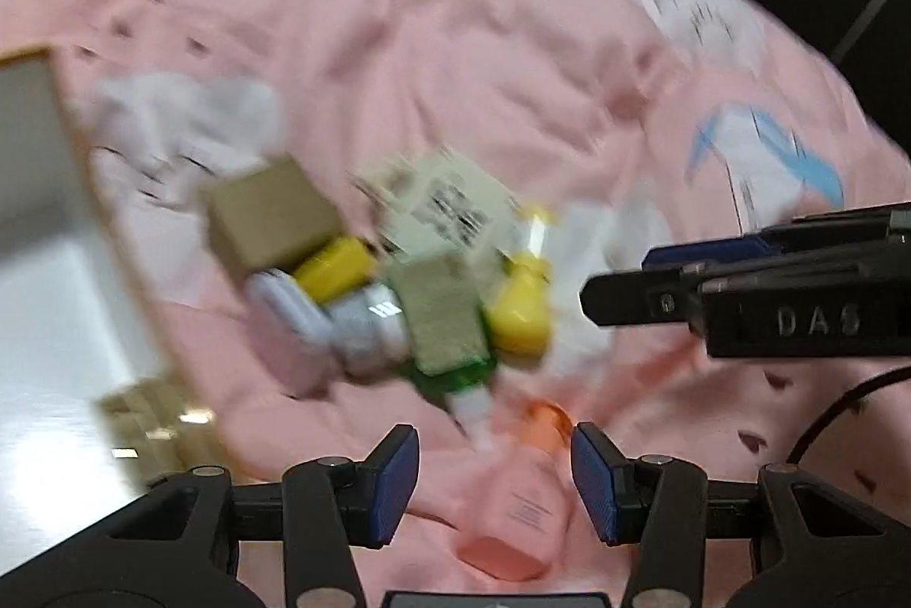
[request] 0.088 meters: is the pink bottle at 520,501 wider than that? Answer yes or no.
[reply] no
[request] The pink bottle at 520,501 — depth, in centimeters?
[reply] ~25.3 centimeters
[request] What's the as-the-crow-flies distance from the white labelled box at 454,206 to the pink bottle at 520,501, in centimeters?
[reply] ~16.6 centimeters
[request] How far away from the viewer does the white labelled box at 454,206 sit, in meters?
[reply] ~0.322 meters
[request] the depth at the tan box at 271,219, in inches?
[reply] ~11.0 inches
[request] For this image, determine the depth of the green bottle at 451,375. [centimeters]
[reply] ~29.4 centimeters
